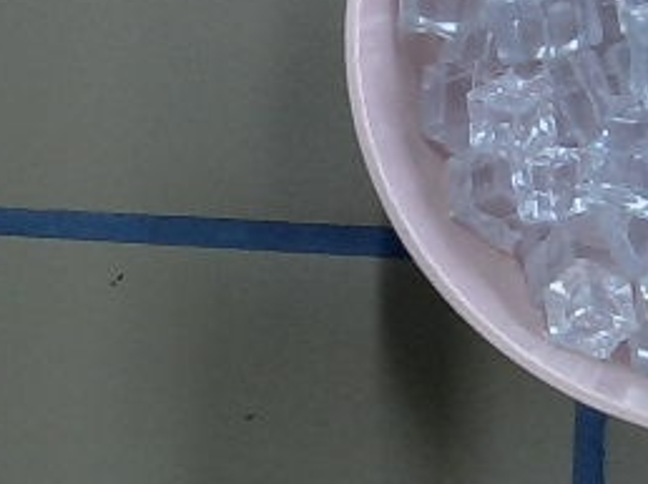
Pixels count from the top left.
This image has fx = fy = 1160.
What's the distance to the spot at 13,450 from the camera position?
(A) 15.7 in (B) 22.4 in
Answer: A
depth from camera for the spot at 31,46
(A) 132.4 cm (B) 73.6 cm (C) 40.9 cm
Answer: C
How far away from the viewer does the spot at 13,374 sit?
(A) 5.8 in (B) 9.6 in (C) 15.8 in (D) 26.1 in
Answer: C
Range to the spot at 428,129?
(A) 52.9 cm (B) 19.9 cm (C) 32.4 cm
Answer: C
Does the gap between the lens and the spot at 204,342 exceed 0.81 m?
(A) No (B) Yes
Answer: A
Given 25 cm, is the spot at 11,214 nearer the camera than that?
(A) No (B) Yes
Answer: A
